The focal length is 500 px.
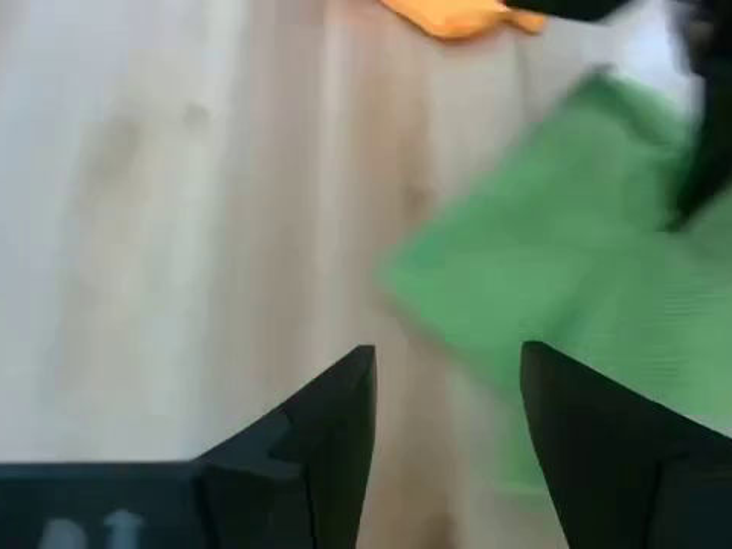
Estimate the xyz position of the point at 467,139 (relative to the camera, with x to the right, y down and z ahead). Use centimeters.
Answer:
(4.2, -5.5, 20.0)

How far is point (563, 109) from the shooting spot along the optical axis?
0.691 ft

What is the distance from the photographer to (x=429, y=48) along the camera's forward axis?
220 millimetres

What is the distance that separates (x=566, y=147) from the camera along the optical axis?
20.2 centimetres

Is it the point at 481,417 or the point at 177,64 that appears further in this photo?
the point at 177,64

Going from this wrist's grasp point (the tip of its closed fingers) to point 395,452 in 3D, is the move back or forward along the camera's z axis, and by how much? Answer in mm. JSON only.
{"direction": "forward", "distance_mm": 40}

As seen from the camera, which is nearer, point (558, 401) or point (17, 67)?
point (558, 401)

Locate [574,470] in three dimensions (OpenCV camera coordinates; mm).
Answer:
(34, 32, 77)

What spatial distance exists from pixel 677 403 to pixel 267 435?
0.155 metres

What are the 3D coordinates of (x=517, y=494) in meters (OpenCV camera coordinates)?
(0.046, 0.066, 0.145)

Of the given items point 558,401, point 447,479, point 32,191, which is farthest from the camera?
point 32,191

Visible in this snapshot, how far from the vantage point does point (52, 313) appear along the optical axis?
0.160 metres

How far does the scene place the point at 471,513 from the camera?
0.142 metres

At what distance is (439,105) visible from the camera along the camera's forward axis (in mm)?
206

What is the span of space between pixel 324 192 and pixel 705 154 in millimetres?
137

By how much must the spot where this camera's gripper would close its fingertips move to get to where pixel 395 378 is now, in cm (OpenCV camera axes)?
(-0.8, 1.3, 4.9)

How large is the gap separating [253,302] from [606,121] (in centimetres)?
16.7

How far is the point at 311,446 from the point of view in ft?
0.204

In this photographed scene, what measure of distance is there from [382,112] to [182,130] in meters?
0.078

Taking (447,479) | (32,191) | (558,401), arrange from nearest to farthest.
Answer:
1. (558,401)
2. (447,479)
3. (32,191)

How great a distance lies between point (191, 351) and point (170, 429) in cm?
2.4

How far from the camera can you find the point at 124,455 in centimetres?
14.4

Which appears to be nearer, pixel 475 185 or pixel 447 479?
pixel 447 479

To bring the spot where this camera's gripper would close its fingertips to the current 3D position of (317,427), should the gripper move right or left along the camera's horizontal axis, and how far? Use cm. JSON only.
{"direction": "left", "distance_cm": 2.4}

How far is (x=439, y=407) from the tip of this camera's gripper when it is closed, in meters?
0.051

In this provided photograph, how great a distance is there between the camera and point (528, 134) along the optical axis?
203 mm
